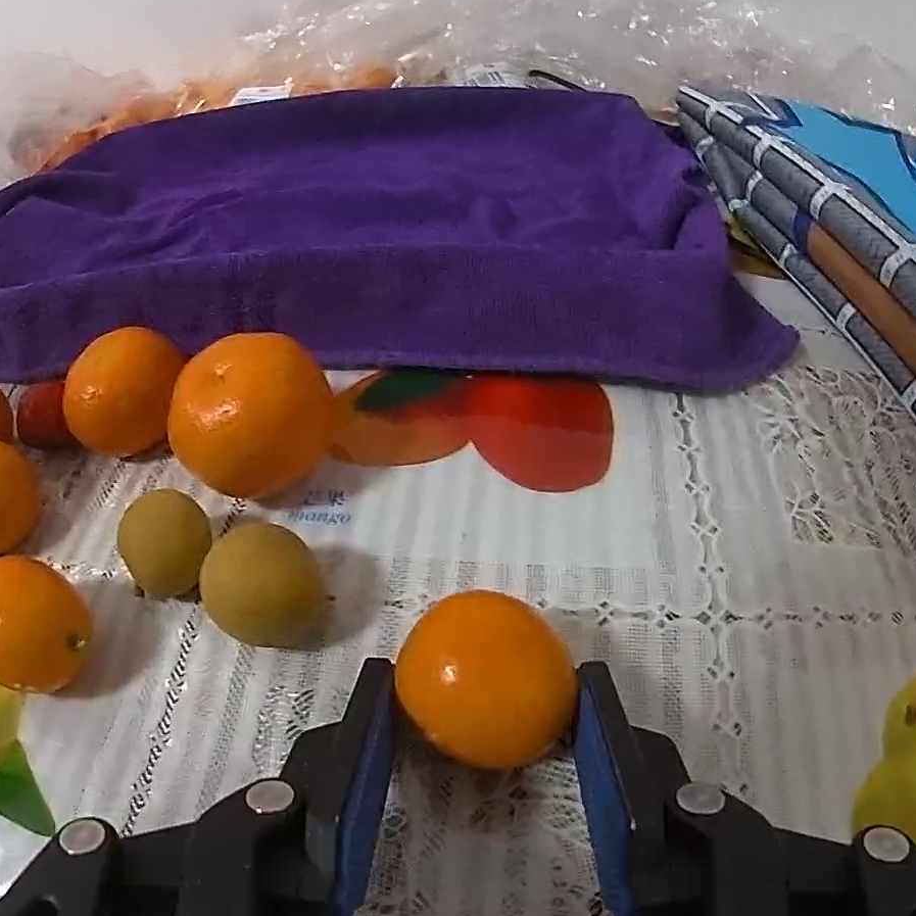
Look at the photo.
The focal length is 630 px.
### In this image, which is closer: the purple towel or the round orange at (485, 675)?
Comparing the purple towel with the round orange at (485, 675), the nearer to the camera is the round orange.

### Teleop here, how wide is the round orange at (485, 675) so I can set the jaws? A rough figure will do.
From the image, the width of the round orange at (485, 675) is estimated at 3 cm.

